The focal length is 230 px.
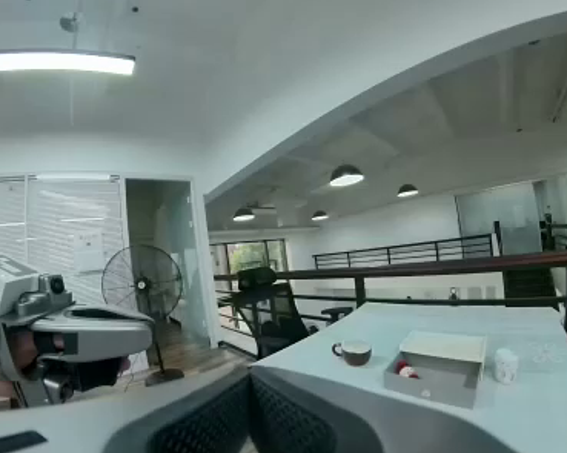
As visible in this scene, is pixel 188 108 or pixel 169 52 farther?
pixel 188 108

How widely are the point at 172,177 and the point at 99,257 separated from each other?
1372 mm

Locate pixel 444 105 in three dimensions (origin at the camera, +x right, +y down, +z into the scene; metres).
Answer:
(3.315, -2.486, 4.111)

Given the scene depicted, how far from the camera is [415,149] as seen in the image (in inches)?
231.51

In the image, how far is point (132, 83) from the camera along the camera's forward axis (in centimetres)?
241.2

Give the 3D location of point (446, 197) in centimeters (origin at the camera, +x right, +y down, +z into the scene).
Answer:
(440.1, -84.6, 576.8)

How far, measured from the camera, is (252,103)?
7.970 ft

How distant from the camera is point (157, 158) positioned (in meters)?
2.725

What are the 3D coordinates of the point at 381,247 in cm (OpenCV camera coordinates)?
(295.0, 60.4, 678.1)

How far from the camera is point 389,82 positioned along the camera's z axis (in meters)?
1.405

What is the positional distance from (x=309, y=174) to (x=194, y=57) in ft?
14.328

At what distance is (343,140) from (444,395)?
5243 millimetres

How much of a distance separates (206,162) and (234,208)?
2.862 m

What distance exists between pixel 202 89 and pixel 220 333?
3.476 m

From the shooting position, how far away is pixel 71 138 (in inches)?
80.00

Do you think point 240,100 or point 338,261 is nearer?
point 240,100

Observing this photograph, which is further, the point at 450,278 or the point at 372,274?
the point at 450,278

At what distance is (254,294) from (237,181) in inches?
64.41

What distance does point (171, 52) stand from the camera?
2.203 metres

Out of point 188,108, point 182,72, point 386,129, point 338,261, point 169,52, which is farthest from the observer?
point 338,261

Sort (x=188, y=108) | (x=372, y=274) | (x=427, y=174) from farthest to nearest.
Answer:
(x=427, y=174), (x=188, y=108), (x=372, y=274)

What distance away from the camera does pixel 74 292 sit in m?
1.793

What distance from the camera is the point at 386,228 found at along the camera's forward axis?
687.1 cm
